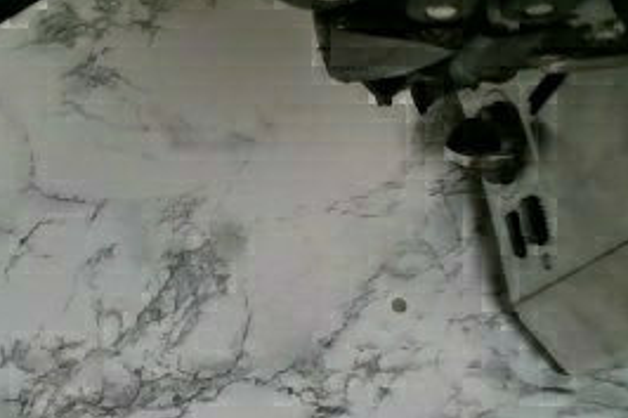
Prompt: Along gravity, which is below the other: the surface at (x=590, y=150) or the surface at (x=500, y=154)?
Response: the surface at (x=500, y=154)

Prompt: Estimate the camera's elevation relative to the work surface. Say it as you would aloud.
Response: twenty-eight centimetres

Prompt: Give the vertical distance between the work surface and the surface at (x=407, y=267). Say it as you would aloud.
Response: zero centimetres

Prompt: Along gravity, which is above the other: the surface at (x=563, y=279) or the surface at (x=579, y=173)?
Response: the surface at (x=579, y=173)

